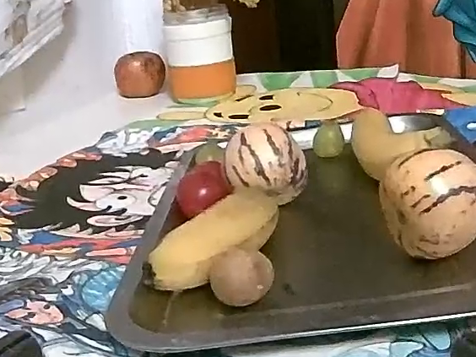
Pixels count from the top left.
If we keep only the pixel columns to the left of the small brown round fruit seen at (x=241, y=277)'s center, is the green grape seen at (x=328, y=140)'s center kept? no
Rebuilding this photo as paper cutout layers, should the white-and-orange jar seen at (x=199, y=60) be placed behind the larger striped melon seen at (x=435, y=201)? yes
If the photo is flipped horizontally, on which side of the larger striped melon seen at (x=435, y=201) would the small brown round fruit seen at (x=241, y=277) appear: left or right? right
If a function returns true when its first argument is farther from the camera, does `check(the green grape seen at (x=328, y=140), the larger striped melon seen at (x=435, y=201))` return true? yes
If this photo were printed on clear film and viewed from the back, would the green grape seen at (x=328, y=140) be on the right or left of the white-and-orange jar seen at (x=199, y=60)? left
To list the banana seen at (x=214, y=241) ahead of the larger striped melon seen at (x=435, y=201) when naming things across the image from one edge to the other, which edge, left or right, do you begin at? left
